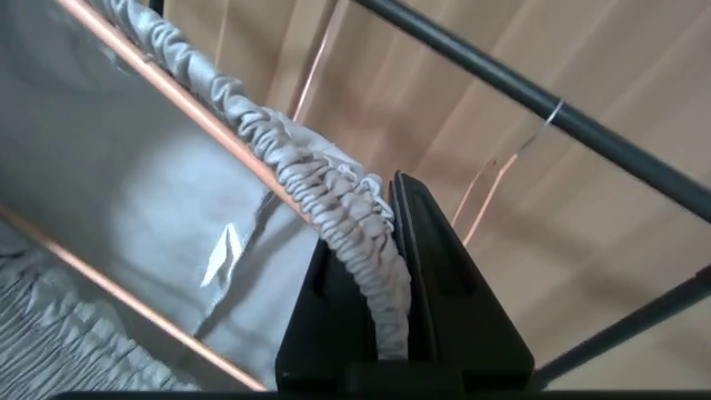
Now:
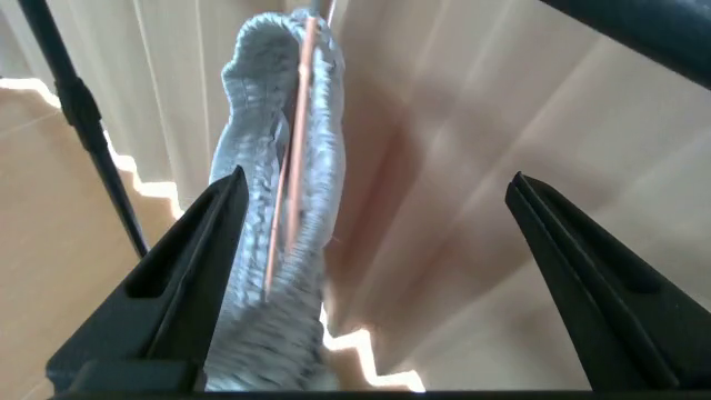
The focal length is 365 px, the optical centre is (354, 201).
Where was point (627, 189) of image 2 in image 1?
[476, 159]
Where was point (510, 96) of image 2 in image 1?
[412, 103]
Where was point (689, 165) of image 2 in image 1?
[500, 142]
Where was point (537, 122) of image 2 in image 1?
[427, 119]
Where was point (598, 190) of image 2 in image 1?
[462, 161]
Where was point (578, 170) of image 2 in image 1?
[450, 149]
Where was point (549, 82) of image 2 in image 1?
[431, 95]
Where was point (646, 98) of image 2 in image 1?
[475, 104]
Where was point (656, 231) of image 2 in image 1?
[494, 186]
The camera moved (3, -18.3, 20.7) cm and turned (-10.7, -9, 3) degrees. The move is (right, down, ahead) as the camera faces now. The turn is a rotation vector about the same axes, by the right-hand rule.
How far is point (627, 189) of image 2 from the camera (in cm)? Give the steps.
Same point in image 1: (476, 159)
Lens distortion: small
Corrected for the turn = (476, 159) rotated by (10.7, 9, -3) degrees = (547, 73)
Disparity in y = 73 - 189 = -116 px
Pixels from centre = 73 - 201 = -128 px
Depth = (focal length * move down - pixels from centre * move ahead) / disparity = (365 * (-18.3) - (-128) * 20.7) / (-116) = (-6679.5 - (-2649.6)) / (-116) = -4029.9 / (-116) = 34.7 cm
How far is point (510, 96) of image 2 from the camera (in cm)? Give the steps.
Same point in image 1: (412, 103)
Lens distortion: small
Corrected for the turn = (412, 103) rotated by (10.7, 9, -3) degrees = (472, 14)
Disparity in y = 14 - 96 = -82 px
Pixels from centre = 14 - 201 = -187 px
Depth = (focal length * move down - pixels from centre * move ahead) / disparity = (365 * (-18.3) - (-187) * 20.7) / (-82) = (-6679.5 - (-3870.9)) / (-82) = -2808.6 / (-82) = 34.3 cm
